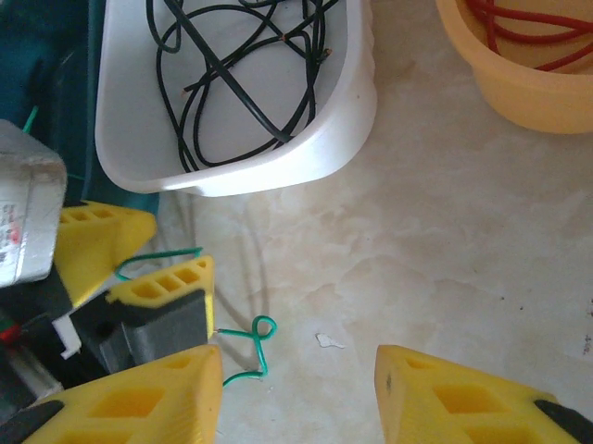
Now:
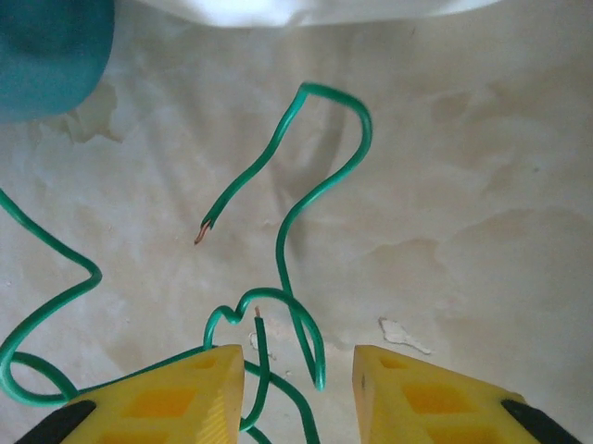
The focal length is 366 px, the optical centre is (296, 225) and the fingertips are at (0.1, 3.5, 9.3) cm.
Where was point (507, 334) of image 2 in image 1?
[376, 324]
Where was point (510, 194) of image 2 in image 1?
[360, 252]
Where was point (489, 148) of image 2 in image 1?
[347, 233]
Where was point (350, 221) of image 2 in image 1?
[292, 282]
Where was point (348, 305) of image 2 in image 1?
[298, 331]
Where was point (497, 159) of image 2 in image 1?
[352, 237]
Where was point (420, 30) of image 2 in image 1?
[308, 187]
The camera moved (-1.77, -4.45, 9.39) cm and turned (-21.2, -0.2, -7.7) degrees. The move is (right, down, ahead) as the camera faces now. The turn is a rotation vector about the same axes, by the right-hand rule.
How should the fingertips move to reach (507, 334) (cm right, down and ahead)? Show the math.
In image 1: (376, 324)
Lens distortion: small
Without the rotation = (376, 324) rotated by (21.2, 0.2, 7.7) degrees = (370, 196)
Shift in y = 196 - 334 = -138 px
Pixels from centre = 196 - 225 = -29 px
Depth = (focal length · move down - pixels from centre · move ahead) / shift = (366 · (-4.45) - (-29) · 9.39) / (-138) = (-1628.7 - (-272.31)) / (-138) = -1356.39 / (-138) = 9.8 cm
Right of the camera = (x - centre x) · depth / focal length = (507 - 296) · 9.8 / 366 = 5.6 cm
Down from the camera = (y - centre y) · depth / focal length = (334 - 225) · 9.8 / 366 = 2.9 cm
From the fingertips = (right, down, depth) - fingertips = (5.6, 2.9, 9.8) - (0.1, 3.5, 9.3) = (5.5, -0.6, 0.5) cm
If I closed now, would that point be between the fingertips? no
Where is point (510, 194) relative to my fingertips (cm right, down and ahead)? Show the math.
In image 1: (360, 252)
Lens distortion: small
Without the rotation = (360, 252) rotated by (21.2, 0.2, 7.7) degrees = (369, 123)
Shift in x = 369 - 510 = -141 px
Pixels from centre = 369 - 296 = 73 px
Depth = (focal length · move right - pixels from centre · move ahead) / shift = (366 · (-1.77) - 73 · 9.39) / (-141) = (-647.82 - 685.47) / (-141) = -1333.29 / (-141) = 9.5 cm
Right of the camera = (x - centre x) · depth / focal length = (510 - 296) · 9.5 / 366 = 5.6 cm
Down from the camera = (y - centre y) · depth / focal length = (194 - 225) · 9.5 / 366 = -0.8 cm
From the fingertips = (right, down, depth) - fingertips = (5.6, -0.8, 9.5) - (0.1, 3.5, 9.3) = (5.5, -4.3, 0.2) cm
If I closed now, would that point be between the fingertips? no
